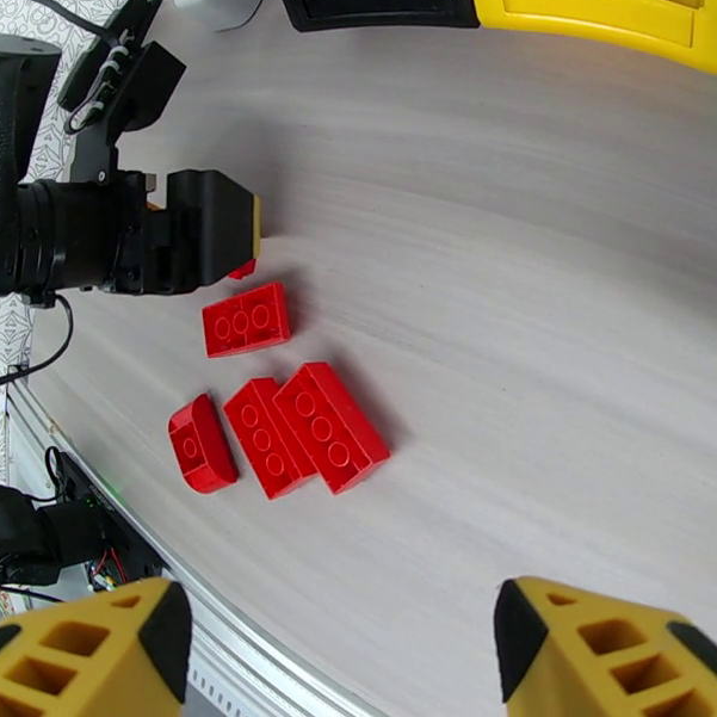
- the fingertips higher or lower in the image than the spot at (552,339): lower
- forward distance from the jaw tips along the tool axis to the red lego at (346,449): 144 mm
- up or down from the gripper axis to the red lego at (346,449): down
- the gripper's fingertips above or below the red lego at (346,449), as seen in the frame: below
